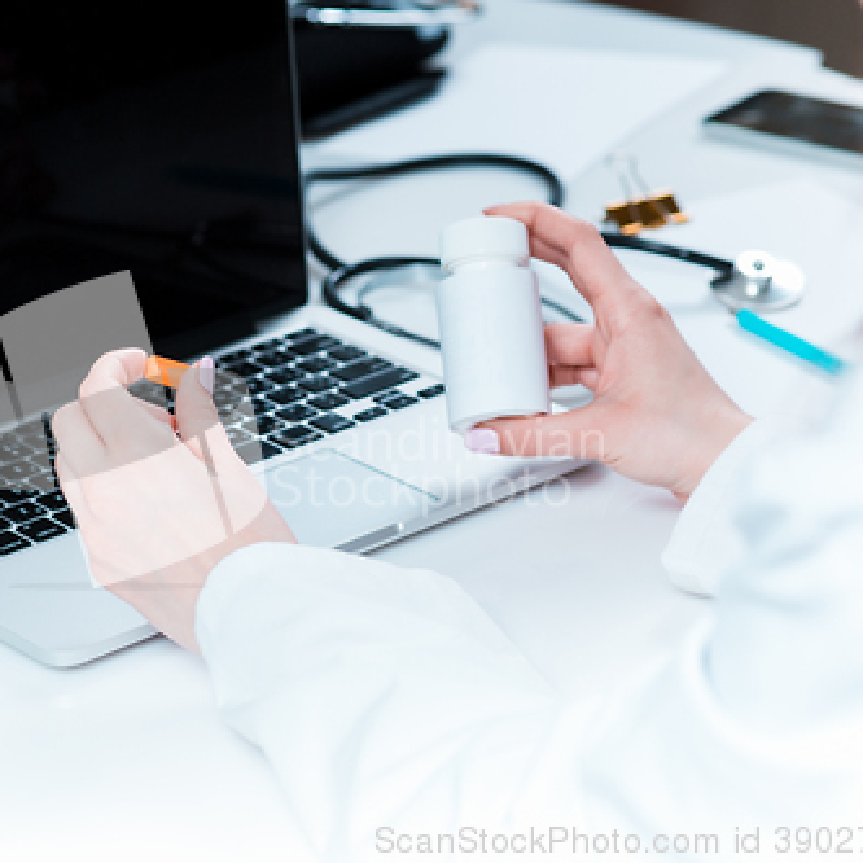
The segment joining the stethoscope seen at [729, 278] and the blue pen seen at [789, 343] has a length of 2.7 in.
The segment joining the laptop keyboard seen at [22, 454] and the white pill bottle seen at [491, 325] has a length of 8.5 in.
The white pill bottle has a width of 1.6 in.
